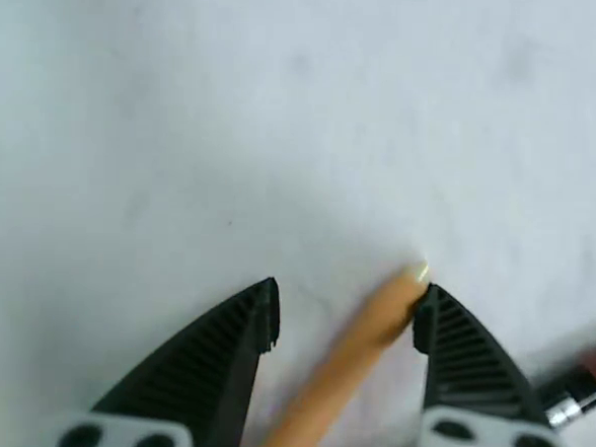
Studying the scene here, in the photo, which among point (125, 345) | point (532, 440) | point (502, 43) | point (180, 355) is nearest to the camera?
point (532, 440)

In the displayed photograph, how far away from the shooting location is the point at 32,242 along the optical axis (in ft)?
0.538

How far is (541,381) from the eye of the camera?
13.9 cm

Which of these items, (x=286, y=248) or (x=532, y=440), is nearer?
(x=532, y=440)

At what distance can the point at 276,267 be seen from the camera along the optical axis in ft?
0.496

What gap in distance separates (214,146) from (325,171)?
0.037 m

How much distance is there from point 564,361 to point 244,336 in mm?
98

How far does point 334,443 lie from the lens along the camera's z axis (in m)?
0.154

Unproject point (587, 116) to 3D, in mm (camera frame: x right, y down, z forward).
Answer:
(85, -32, 133)

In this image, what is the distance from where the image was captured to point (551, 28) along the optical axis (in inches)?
5.21

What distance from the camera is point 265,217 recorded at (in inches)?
5.93

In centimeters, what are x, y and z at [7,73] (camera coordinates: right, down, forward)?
(-9.8, -5.1, 15.7)

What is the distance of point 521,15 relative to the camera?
0.133 metres

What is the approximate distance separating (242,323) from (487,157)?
0.088 meters

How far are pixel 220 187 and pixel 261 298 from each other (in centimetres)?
4.6

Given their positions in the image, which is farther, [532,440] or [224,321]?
[224,321]

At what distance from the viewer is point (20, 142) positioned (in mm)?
159
